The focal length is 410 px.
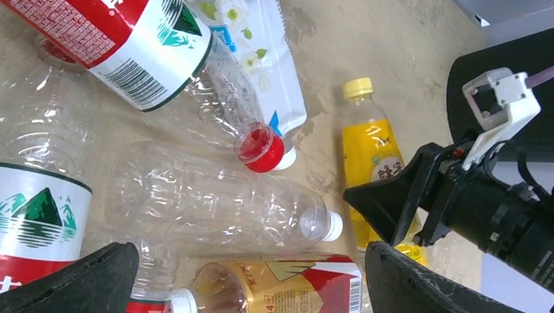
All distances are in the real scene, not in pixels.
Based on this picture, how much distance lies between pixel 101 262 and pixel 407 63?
21.38 inches

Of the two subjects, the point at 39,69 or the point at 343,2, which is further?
the point at 343,2

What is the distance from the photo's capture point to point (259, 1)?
0.850 feet

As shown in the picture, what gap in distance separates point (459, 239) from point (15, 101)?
26.25 inches

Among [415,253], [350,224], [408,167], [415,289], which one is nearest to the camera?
[415,289]

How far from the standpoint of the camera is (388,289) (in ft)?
0.390

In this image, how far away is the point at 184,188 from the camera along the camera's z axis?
245 mm

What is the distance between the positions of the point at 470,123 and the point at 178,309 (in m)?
0.558

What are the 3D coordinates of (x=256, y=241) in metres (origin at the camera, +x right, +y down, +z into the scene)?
(-0.016, 0.063, 0.296)

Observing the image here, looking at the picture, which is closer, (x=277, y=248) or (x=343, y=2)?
(x=277, y=248)

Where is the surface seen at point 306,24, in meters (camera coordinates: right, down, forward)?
(0.030, -0.136, 0.429)

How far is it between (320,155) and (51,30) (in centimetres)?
29.5

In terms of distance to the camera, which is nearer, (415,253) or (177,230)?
(177,230)

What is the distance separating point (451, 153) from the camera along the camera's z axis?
333 millimetres

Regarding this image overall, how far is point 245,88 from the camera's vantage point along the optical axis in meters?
0.272

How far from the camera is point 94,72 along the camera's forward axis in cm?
20.6

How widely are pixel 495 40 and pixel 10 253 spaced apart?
0.900 m

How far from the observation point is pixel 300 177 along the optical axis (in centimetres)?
40.8

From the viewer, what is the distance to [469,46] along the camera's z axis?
0.745m

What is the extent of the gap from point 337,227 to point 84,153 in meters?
0.231

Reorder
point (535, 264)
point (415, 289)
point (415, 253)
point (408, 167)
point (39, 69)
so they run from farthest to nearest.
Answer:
point (415, 253) > point (408, 167) > point (535, 264) > point (39, 69) > point (415, 289)

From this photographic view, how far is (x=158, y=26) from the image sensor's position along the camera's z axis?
198 millimetres

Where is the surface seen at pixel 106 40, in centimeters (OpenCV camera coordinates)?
(-7.9, -5.3, 18.9)
